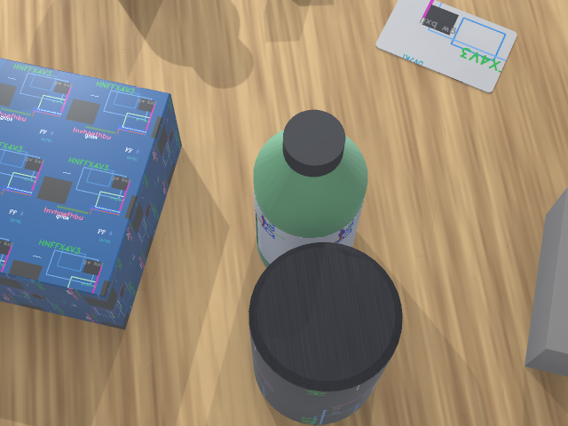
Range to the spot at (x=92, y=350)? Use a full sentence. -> The spot at (x=92, y=350) is at a depth of 0.515 meters.
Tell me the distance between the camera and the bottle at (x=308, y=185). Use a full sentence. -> The z-distance from the camera to the bottle at (x=308, y=185) is 0.426 meters.
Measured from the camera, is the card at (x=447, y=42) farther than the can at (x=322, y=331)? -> Yes
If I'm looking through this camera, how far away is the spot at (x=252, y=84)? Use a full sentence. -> From the lens, the spot at (x=252, y=84) is about 0.585 meters away.
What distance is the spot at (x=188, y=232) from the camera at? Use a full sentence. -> From the viewpoint of this photo, the spot at (x=188, y=232) is 0.544 meters away.
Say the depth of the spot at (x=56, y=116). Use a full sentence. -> The spot at (x=56, y=116) sits 0.497 meters from the camera.
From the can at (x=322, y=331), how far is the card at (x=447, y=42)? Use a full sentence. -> The card at (x=447, y=42) lies at a distance from the can at (x=322, y=331) of about 0.275 meters.
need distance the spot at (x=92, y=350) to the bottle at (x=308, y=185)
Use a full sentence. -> Measured point to point, the spot at (x=92, y=350) and the bottle at (x=308, y=185) are 0.181 meters apart.
